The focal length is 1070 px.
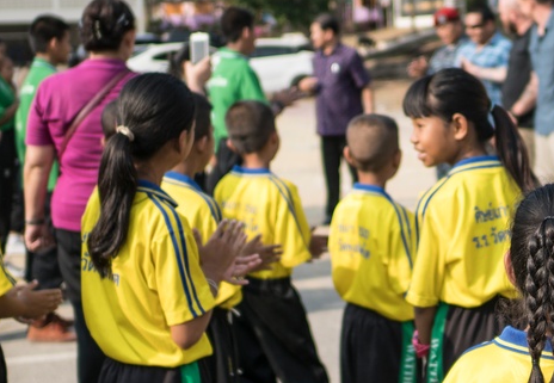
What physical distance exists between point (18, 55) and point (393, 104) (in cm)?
1258

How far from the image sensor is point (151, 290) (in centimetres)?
320

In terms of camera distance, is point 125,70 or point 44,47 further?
point 44,47

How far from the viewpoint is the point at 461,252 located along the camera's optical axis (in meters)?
3.55

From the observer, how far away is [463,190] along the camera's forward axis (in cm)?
358

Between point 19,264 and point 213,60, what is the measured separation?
102 inches

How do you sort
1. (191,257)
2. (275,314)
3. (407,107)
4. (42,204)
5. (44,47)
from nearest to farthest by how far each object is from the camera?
1. (191,257)
2. (407,107)
3. (275,314)
4. (42,204)
5. (44,47)

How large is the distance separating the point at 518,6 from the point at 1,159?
4095mm

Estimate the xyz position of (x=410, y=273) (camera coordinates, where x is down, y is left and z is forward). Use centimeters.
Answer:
(31, -51, 406)

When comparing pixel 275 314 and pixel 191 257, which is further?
pixel 275 314

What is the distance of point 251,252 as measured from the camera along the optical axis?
12.5ft

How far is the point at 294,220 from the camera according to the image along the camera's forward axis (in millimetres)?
4554

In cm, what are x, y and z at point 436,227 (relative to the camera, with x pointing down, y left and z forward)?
(12, -54, 361)

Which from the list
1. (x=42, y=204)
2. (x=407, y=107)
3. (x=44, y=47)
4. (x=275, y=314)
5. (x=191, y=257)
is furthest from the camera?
(x=44, y=47)

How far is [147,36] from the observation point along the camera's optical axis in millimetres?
36115

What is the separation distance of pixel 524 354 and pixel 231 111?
108 inches

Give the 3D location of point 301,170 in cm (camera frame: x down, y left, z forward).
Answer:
(-28, -33, 1420)

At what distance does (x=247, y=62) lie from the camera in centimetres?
776

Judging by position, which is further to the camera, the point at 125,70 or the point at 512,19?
the point at 512,19

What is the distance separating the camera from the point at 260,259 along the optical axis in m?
3.76

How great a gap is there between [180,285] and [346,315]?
1.18 m

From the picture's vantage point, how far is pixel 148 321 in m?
3.23

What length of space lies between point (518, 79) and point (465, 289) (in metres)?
4.94
